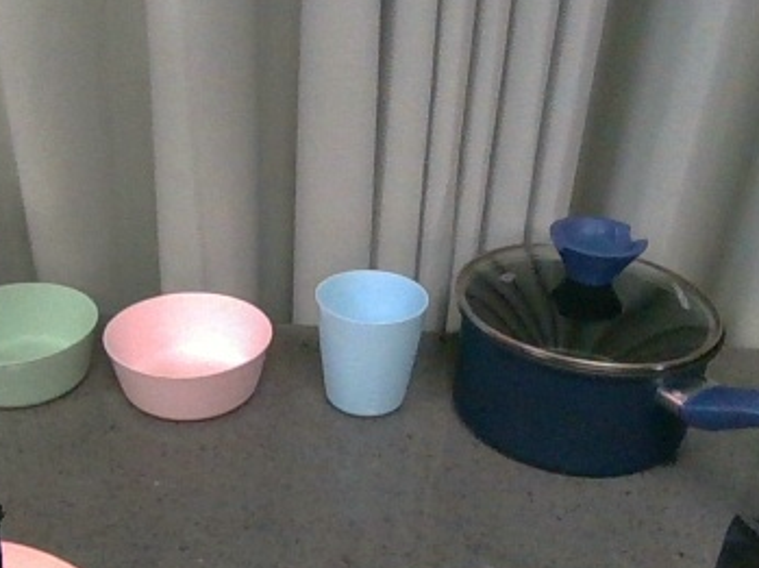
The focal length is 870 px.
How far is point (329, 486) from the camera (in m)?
0.54
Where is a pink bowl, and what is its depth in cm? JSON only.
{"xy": [185, 351], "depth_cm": 64.5}
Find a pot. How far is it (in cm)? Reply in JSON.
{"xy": [588, 344], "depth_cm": 51.9}
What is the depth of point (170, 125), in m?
0.62
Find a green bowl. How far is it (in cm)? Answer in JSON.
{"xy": [11, 344], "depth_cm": 65.6}
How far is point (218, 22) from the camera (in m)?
0.58
